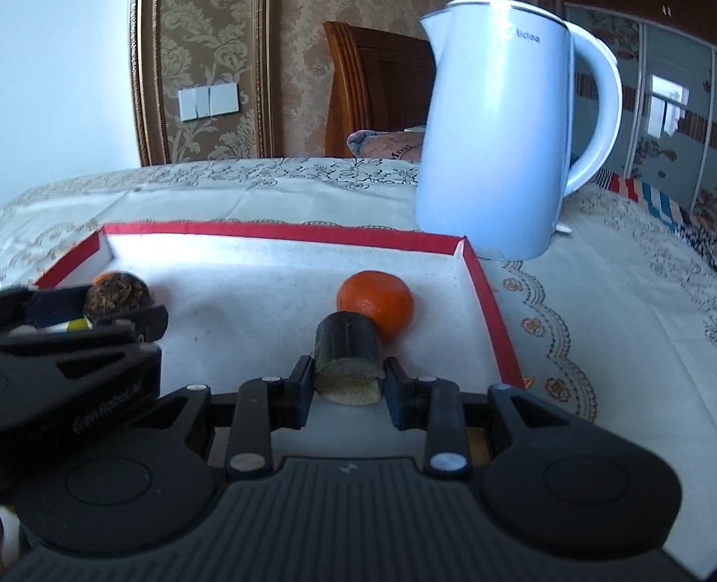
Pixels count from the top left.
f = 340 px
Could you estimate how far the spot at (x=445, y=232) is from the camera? 30.8cm.
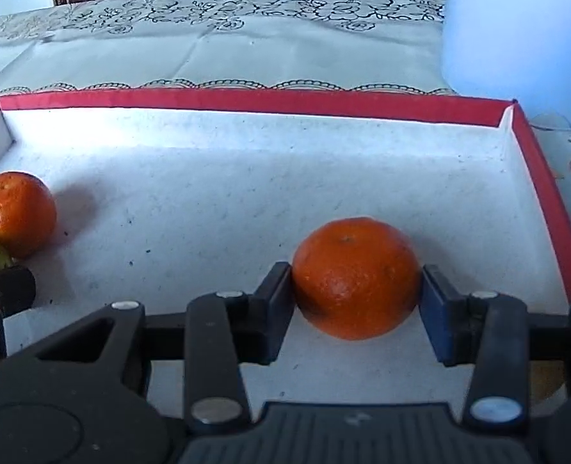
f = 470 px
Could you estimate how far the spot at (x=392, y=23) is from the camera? 38.5cm.
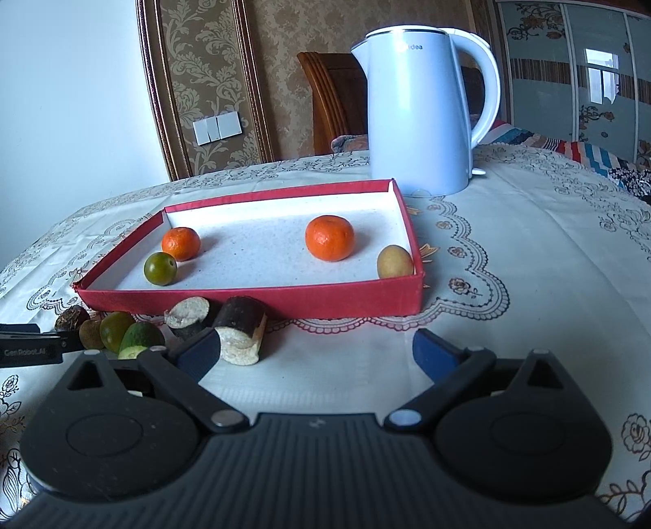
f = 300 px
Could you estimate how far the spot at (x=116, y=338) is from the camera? 18.9cm.
